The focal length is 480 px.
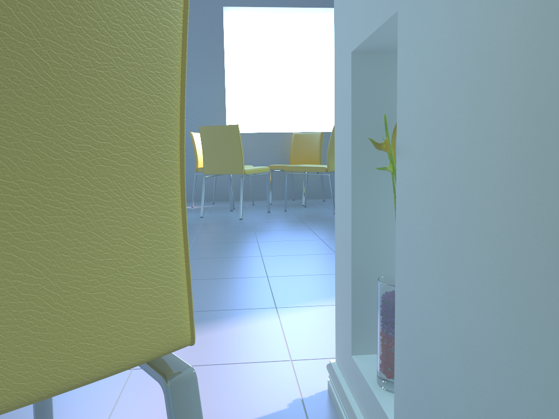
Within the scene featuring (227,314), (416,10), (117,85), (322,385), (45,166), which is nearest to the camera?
(45,166)

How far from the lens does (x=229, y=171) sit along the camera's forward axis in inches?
143

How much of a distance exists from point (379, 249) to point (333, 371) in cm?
28

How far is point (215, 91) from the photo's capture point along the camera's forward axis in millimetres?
4980

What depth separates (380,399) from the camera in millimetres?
663

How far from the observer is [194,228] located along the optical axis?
3.16 m

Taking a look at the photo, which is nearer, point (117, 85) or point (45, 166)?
point (45, 166)

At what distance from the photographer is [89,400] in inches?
36.7

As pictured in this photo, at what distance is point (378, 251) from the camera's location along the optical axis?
79 centimetres

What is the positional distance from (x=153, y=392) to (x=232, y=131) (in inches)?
108

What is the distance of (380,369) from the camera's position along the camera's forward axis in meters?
0.69

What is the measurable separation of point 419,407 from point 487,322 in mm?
188

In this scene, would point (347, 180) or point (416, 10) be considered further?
point (347, 180)

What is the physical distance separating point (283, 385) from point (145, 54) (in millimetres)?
831

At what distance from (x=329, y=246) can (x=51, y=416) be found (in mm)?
1889

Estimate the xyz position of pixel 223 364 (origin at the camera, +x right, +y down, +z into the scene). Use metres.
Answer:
(-0.13, 0.35, 1.08)

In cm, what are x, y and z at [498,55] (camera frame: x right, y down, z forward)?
(15, -11, 34)

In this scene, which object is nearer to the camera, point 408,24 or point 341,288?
point 408,24

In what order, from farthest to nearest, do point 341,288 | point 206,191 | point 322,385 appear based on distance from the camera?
point 206,191, point 322,385, point 341,288

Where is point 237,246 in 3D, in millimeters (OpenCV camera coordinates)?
(-219, 193, 2503)

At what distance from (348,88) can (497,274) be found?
498 mm

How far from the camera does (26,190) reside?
0.80ft

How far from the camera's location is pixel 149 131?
0.97 ft
